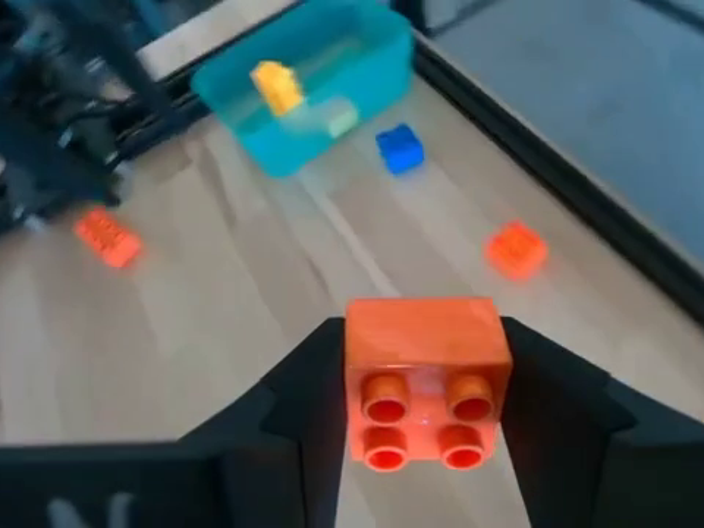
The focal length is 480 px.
<question>Who's closer to the camera, pixel (679, 247) or pixel (392, 440)?
A: pixel (679, 247) B: pixel (392, 440)</question>
<answer>B: pixel (392, 440)</answer>
<question>Could you figure out which of pixel (358, 169) and pixel (468, 275) is farther away?
A: pixel (468, 275) B: pixel (358, 169)</question>
<answer>B: pixel (358, 169)</answer>
<question>Find the real distance, not the image one, between pixel (358, 169) and pixel (477, 187).
A: 2.8in B: 4.4in</question>
<answer>B: 4.4in</answer>
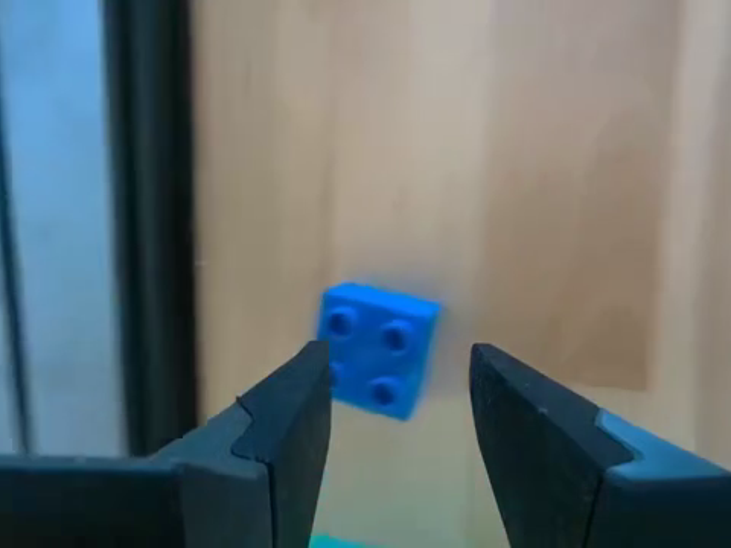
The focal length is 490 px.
<question>Who's closer to the camera, pixel (128, 75) or pixel (47, 40)?
A: pixel (47, 40) B: pixel (128, 75)</question>
<answer>B: pixel (128, 75)</answer>
<question>Could you figure out which of pixel (640, 443) and pixel (664, 401) is farther away?
A: pixel (664, 401) B: pixel (640, 443)</question>
<answer>A: pixel (664, 401)</answer>
<question>Find the real distance, not the image one, between pixel (128, 75) and pixel (640, 443).
A: 6.8in B: 11.9in C: 3.9in D: 2.2in</question>
<answer>A: 6.8in</answer>
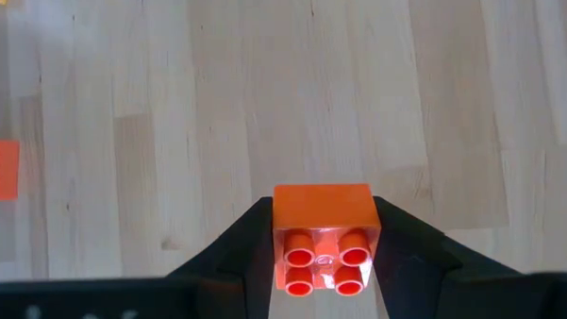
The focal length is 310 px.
<question>Who's closer to the camera, pixel (327, 181) or pixel (45, 53)?
A: pixel (327, 181) B: pixel (45, 53)</question>
<answer>A: pixel (327, 181)</answer>
<question>Find the real distance, not the image one, between pixel (327, 181) and pixel (52, 100).
A: 48.9in B: 24.3in C: 12.1in</question>
<answer>C: 12.1in</answer>
